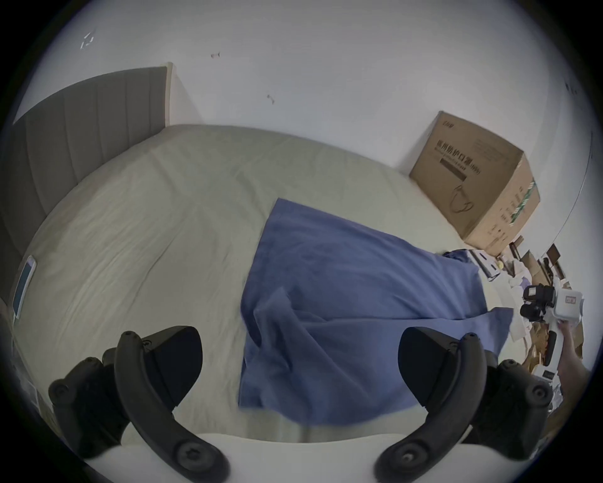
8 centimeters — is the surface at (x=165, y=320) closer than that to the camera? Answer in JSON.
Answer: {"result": false}
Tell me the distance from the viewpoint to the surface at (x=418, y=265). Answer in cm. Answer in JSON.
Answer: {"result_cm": 32.2}
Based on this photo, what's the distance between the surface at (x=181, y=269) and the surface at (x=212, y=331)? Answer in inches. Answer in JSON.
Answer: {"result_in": 3.8}
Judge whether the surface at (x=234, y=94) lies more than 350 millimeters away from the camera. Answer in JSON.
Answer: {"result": true}
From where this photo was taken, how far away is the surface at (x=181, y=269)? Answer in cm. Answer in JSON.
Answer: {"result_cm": 20.4}
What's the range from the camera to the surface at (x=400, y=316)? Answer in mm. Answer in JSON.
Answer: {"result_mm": 231}
